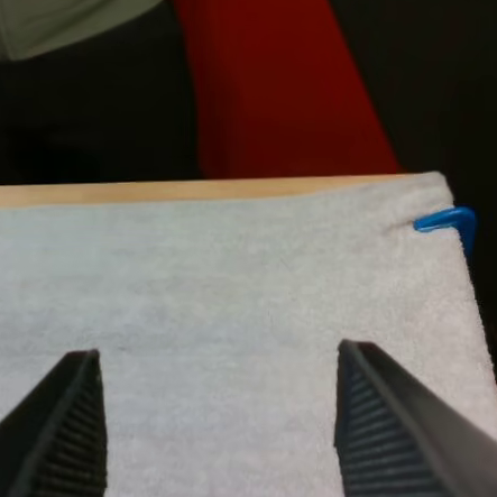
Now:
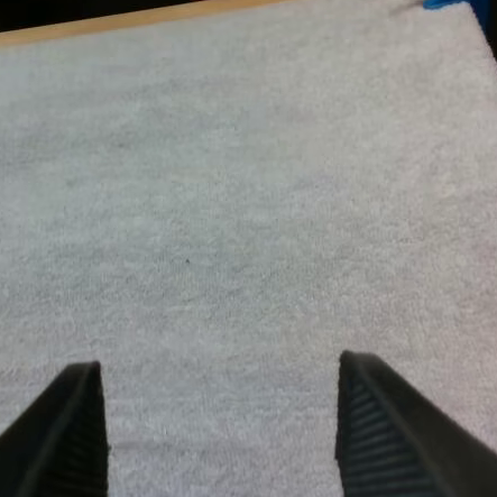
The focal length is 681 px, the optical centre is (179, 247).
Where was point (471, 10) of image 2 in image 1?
[458, 238]
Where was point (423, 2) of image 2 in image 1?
[414, 223]
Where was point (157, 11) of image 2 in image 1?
[167, 188]
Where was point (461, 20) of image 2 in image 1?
[447, 250]
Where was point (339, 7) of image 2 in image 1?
[336, 214]
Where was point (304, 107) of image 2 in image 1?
[297, 330]
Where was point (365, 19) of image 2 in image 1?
[359, 233]
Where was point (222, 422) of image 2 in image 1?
out of view
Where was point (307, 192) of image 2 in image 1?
[295, 436]
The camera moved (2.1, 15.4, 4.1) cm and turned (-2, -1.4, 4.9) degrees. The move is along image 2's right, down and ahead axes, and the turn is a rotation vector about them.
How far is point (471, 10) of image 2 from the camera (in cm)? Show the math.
In image 1: (458, 238)
Lens distortion: small
Corrected for the turn = (458, 238) rotated by (2, 1.4, -4.9) degrees = (475, 189)
Parallax in y = 189 - 10 = 179 px
Pixels from centre = 189 - 247 = -58 px
Depth = (focal length * move down - pixels from centre * move ahead) / parallax = (681 * 15.4 - (-58) * 4.1) / 179 = (10487.4 - (-237.8)) / 179 = 10725.2 / 179 = 59.9 cm
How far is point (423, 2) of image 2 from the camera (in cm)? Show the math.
In image 1: (414, 223)
Lens distortion: small
Corrected for the turn = (414, 223) rotated by (2, 1.4, -4.9) degrees = (429, 178)
Parallax in y = 178 - 2 = 176 px
Pixels from centre = 178 - 247 = -69 px
Depth = (focal length * move down - pixels from centre * move ahead) / parallax = (681 * 15.4 - (-69) * 4.1) / 176 = (10487.4 - (-282.9)) / 176 = 10770.3 / 176 = 61.2 cm
